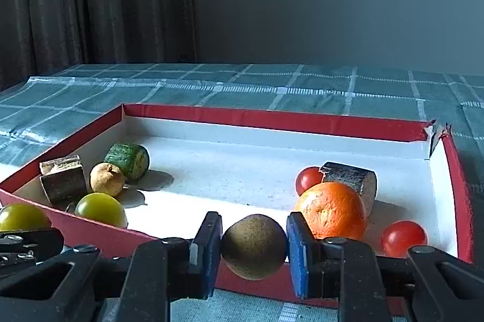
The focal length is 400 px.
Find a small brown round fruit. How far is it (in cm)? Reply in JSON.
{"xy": [252, 248], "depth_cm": 12.0}
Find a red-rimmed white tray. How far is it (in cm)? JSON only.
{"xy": [235, 164], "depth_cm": 34.9}
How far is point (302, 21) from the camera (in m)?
1.231
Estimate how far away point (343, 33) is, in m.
1.171
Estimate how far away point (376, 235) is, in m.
0.252
